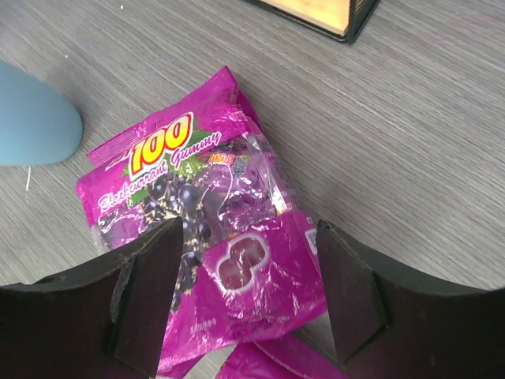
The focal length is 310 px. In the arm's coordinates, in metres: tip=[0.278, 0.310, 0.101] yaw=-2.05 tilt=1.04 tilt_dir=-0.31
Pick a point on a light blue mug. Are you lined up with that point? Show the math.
Light blue mug: pixel (41, 125)
Spot straight below the gripper: (255, 226)
Gap right in the image ≈ -0.180 m
Gap up in the image ≈ 0.077 m
Image right, in the arm's axes = (cos(yaw), sin(yaw)) = (cos(-2.05), sin(-2.05)) = (-0.461, -0.887)
Image up, in the arm's axes = (-sin(yaw), cos(yaw)) = (0.887, -0.461)
Move = gap right * image right + gap up * image up = -0.180 * (-0.461, -0.887) + 0.077 * (0.887, -0.461) = (0.151, 0.124) m
New position = tip + move = (0.278, 0.310) + (0.151, 0.124) = (0.429, 0.434) m
Distance to move = sqrt(0.151^2 + 0.124^2) = 0.195 m
Lined up (within 0.02 m)? 0.195 >= 0.02, so no
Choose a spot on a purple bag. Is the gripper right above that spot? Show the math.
Purple bag: pixel (200, 163)
Spot straight below the gripper: (255, 226)
Gap right in the image ≈ -0.031 m
Gap up in the image ≈ 0.034 m
Image right, in the arm's axes = (cos(yaw), sin(yaw)) = (cos(-2.05), sin(-2.05)) = (-0.461, -0.887)
Image up, in the arm's axes = (-sin(yaw), cos(yaw)) = (0.887, -0.461)
Move = gap right * image right + gap up * image up = -0.031 * (-0.461, -0.887) + 0.034 * (0.887, -0.461) = (0.044, 0.012) m
New position = tip + move = (0.278, 0.310) + (0.044, 0.012) = (0.322, 0.322) m
Distance to move = sqrt(0.044^2 + 0.012^2) = 0.046 m
Lined up (within 0.02 m)? 0.046 >= 0.02, so no
